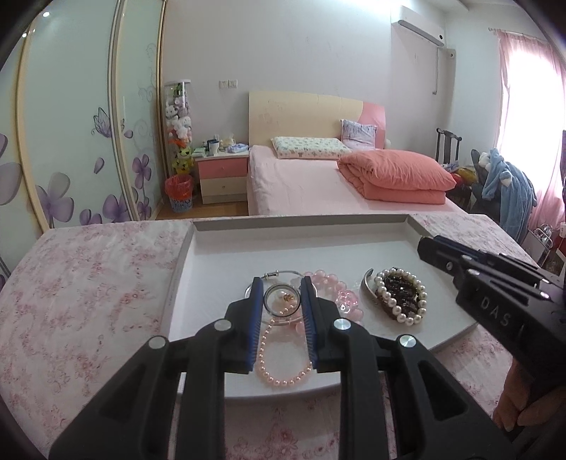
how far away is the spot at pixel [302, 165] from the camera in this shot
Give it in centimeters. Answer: From where the picture was taken, the spot at pixel [302, 165] is about 158.5 cm away.
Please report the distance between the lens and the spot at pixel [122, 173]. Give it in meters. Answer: The spot at pixel [122, 173] sits 1.143 m from the camera.
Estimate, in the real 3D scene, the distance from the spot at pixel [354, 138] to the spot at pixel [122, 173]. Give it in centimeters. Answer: A straight line from the spot at pixel [354, 138] to the spot at pixel [122, 173] would be 207.4 cm long.
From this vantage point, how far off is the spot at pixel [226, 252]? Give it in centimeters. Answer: Seen from the camera, the spot at pixel [226, 252] lies at a depth of 26.6 cm.
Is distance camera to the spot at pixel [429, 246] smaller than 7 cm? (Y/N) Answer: N
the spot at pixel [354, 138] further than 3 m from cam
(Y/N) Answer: N
